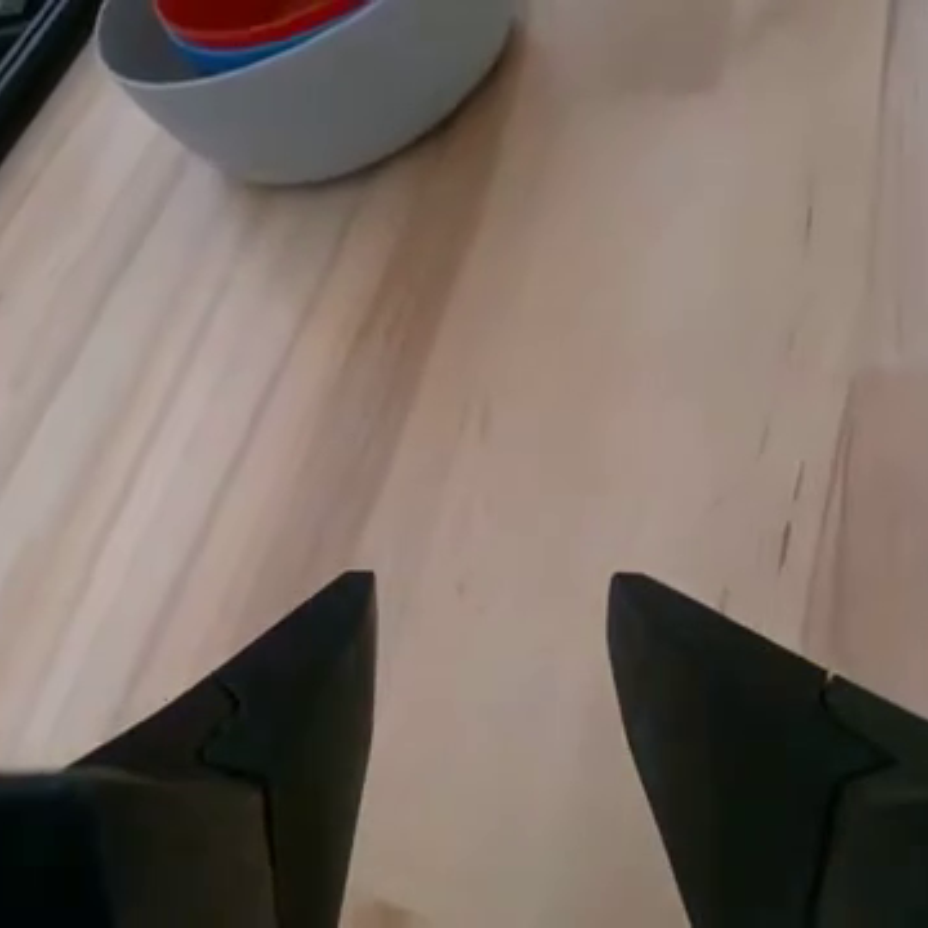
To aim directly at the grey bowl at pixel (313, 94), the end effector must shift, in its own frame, up.
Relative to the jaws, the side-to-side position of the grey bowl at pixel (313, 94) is 0.05m to the left.
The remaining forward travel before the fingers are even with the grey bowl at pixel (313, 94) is 0.19m.
